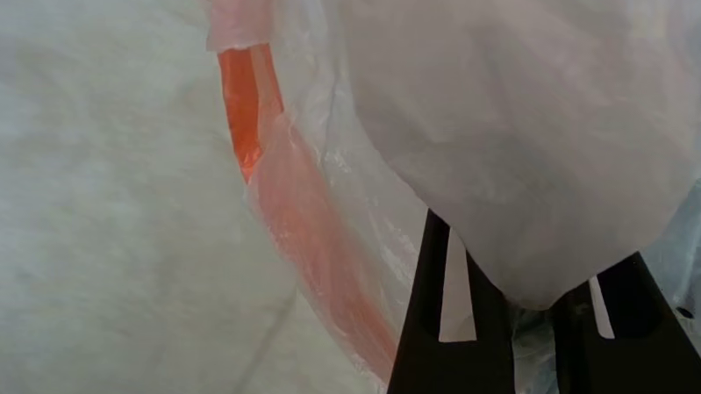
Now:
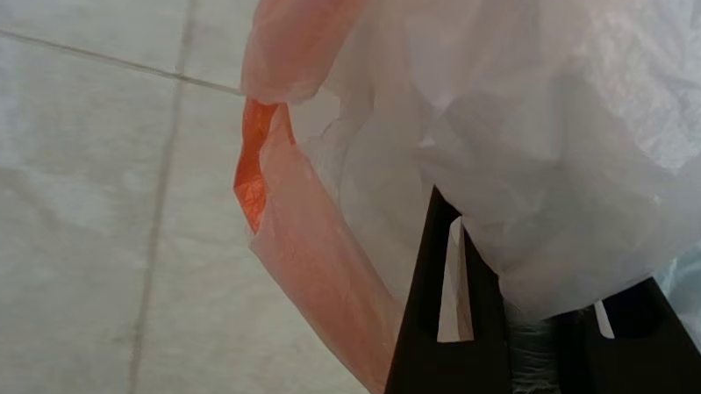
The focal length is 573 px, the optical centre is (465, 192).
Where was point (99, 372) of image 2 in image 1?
[254, 316]
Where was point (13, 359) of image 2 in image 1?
[196, 280]
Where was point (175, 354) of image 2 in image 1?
[319, 325]
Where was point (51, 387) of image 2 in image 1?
[212, 313]
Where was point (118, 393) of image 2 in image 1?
[260, 339]
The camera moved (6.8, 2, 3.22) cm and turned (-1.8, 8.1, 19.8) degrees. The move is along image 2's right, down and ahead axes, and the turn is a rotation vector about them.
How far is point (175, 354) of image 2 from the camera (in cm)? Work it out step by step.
In image 1: (319, 325)
Lens distortion: small
Without the rotation = (319, 325) rotated by (1.8, -8.1, -19.8) degrees = (286, 368)
Parallax in x = 286 - 175 = 111 px
Pixels from centre = 286 - 465 = -179 px
Depth = (focal length * move right - pixels from centre * move ahead) / parallax = (573 * 6.8 - (-179) * 3.22) / 111 = (3896.4 - (-576.38)) / 111 = 4472.78 / 111 = 40.3 cm
